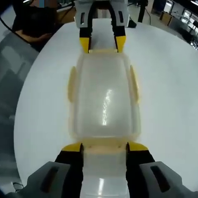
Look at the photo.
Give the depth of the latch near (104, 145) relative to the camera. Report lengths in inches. 4.4 in
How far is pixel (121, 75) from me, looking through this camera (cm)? 15.6 cm
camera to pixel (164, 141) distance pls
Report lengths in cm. 10.8 cm
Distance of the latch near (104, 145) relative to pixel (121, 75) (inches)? 4.9 in
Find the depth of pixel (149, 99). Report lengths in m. 0.137 m
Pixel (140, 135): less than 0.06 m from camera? nope
